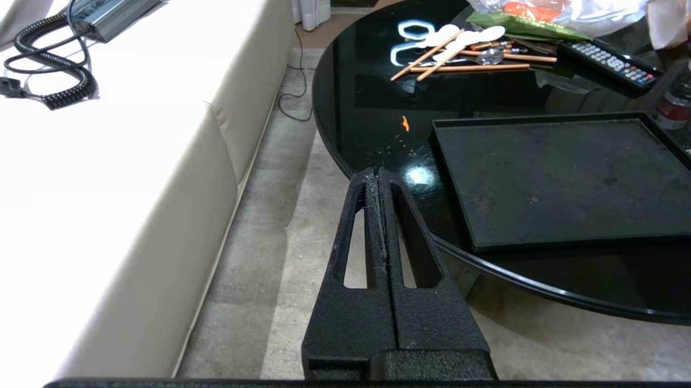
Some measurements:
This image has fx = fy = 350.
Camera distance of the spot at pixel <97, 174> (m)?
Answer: 0.583m.
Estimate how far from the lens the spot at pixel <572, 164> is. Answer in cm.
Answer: 52.3cm.
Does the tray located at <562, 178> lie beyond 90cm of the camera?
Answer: No.
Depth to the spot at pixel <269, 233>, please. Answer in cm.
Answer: 102.2cm.
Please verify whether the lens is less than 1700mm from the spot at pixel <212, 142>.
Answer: Yes.
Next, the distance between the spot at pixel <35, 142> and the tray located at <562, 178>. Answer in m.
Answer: 0.905m.
